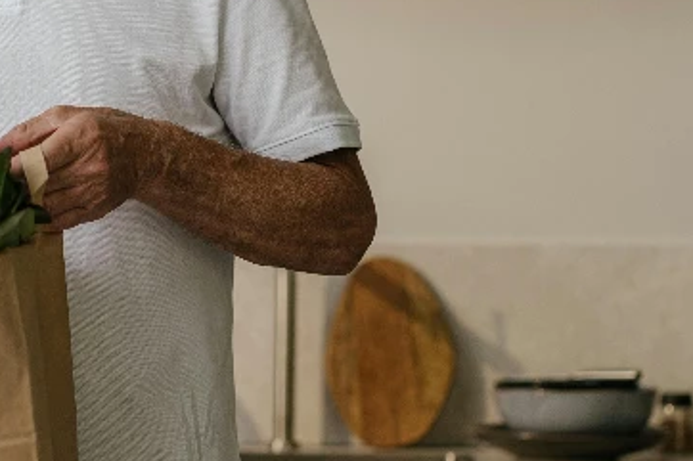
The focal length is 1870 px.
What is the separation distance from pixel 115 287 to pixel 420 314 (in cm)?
157

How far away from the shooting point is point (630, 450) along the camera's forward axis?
2731 millimetres

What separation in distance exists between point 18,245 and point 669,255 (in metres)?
2.04

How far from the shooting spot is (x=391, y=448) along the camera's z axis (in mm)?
2984

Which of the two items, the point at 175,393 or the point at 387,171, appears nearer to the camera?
the point at 175,393

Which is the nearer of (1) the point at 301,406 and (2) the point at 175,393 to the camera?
(2) the point at 175,393

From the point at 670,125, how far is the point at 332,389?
0.71 m

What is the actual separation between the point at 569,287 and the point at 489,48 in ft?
1.37

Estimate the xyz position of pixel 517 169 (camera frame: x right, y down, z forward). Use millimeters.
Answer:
(284, -102, 3111)

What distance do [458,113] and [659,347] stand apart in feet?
1.64

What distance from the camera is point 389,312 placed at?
3.03 metres

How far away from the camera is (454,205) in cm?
311

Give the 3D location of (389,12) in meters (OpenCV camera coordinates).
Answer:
(0.07, -0.36, 3.11)

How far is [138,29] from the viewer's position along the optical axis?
153 centimetres

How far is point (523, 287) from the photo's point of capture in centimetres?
308

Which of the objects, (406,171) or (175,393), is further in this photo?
(406,171)

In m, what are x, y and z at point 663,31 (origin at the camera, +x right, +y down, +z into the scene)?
(0.52, -0.33, 3.10)

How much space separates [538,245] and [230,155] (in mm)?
1702

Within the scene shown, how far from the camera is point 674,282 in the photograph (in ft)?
10.1

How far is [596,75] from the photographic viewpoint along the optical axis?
311cm

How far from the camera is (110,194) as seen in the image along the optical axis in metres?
1.32
